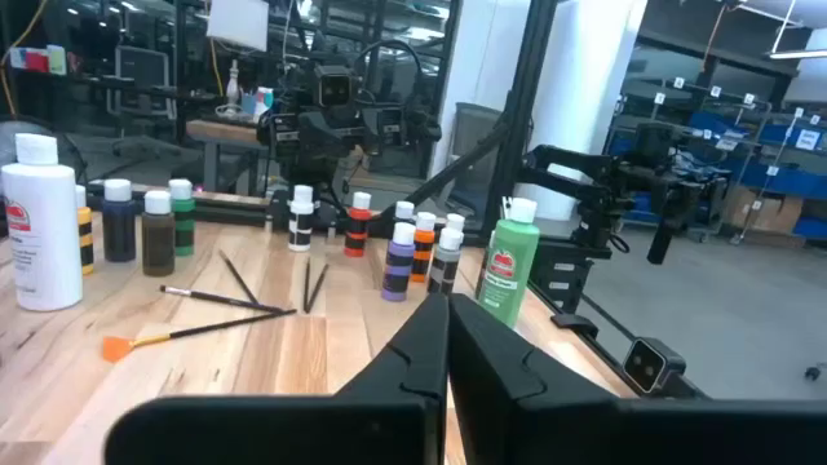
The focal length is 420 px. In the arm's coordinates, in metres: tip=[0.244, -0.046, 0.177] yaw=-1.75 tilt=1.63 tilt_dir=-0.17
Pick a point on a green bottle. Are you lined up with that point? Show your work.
Green bottle: at (512, 249)
Going straight down, the gripper lands: below the picture
Gap right in the picture ≈ 0.111 m
Gap up in the picture ≈ 0.343 m
Picture right, in the arm's axes = (cos(yaw), sin(yaw)) = (cos(-1.75), sin(-1.75)) = (-0.178, -0.984)
Picture up, in the arm's axes = (-sin(yaw), cos(yaw)) = (0.984, -0.178)
Move = gap right × picture right + gap up × picture up = 0.111 × (-0.178, -0.984) + 0.343 × (0.984, -0.178) = (0.318, -0.170) m
Goal = tip + move = (0.244, -0.046) + (0.318, -0.170) = (0.562, -0.216) m
Distance to move = √(0.318² + (-0.170)²) = 0.361 m
Lined up (within 0.02 m)? 0.361 ≥ 0.02, so no
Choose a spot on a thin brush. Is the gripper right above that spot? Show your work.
Thin brush: at (119, 346)
Going straight down, the gripper lands: below the picture
Gap right in the picture ≈ -0.248 m
Gap up in the picture ≈ 0.228 m
Picture right, in the arm's axes = (cos(yaw), sin(yaw)) = (cos(-1.75), sin(-1.75)) = (-0.178, -0.984)
Picture up, in the arm's axes = (-sin(yaw), cos(yaw)) = (0.984, -0.178)
Move = gap right × picture right + gap up × picture up = -0.248 × (-0.178, -0.984) + 0.228 × (0.984, -0.178) = (0.268, 0.203) m
Goal = tip + move = (0.244, -0.046) + (0.268, 0.203) = (0.512, 0.157) m
Distance to move = √(0.268² + 0.203²) = 0.336 m
Lined up (within 0.02 m)? 0.336 ≥ 0.02, so no
